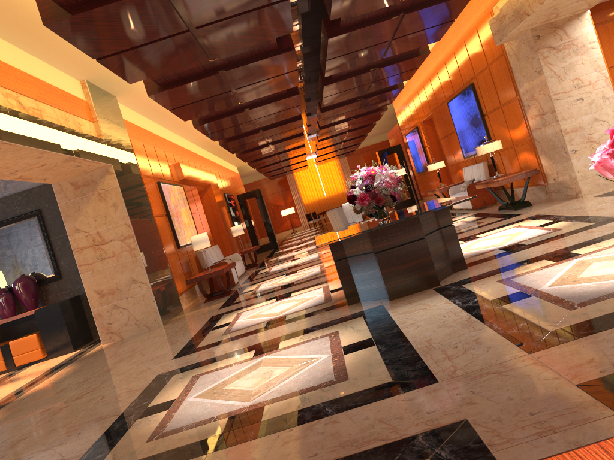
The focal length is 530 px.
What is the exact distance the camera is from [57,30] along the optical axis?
4.70 m

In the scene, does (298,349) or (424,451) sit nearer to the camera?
(424,451)

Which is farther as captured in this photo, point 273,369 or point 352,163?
point 352,163

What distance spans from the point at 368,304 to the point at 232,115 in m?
6.07

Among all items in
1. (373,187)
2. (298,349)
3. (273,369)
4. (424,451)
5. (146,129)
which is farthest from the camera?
(146,129)

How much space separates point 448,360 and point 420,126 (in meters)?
14.1

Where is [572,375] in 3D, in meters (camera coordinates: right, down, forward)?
(1.22, 0.77, 2.45)

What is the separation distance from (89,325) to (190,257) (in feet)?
9.20

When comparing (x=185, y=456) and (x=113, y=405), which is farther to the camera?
(x=113, y=405)

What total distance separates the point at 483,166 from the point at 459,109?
1.78 m

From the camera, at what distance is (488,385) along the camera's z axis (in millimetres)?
2624

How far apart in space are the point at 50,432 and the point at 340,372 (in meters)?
2.53

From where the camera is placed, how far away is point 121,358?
6775mm

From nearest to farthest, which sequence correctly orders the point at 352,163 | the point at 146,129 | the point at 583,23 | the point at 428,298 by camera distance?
the point at 428,298 < the point at 583,23 < the point at 146,129 < the point at 352,163

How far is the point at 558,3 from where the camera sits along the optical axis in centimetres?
714

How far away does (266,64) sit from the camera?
767 cm

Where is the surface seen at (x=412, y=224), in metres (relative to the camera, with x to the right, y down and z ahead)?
(1.03, 0.16, 5.19)

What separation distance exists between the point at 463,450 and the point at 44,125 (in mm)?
6259

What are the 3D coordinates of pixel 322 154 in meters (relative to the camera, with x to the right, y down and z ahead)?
(0.69, -2.45, 23.85)

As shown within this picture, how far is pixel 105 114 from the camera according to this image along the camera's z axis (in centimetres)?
899

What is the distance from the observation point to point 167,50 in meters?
5.98

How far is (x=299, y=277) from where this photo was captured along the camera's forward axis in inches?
368

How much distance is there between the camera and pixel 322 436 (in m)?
2.64
